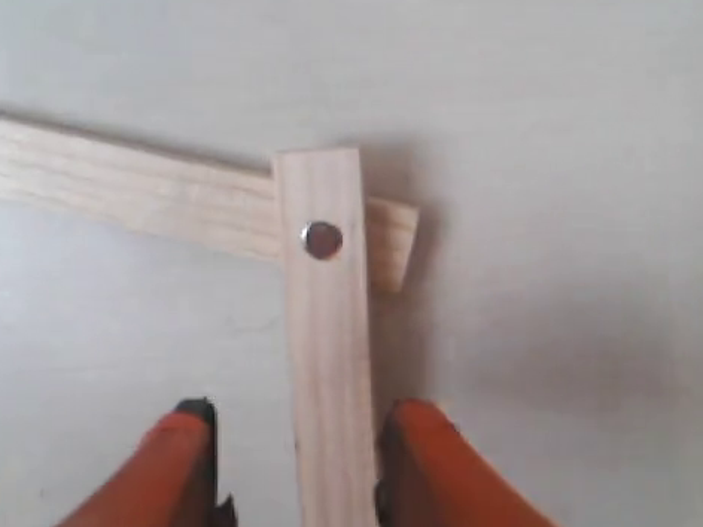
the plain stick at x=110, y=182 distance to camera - 15.6 centimetres
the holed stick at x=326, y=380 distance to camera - 14.6 centimetres
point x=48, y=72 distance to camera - 16.2 centimetres
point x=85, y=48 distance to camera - 16.0 centimetres
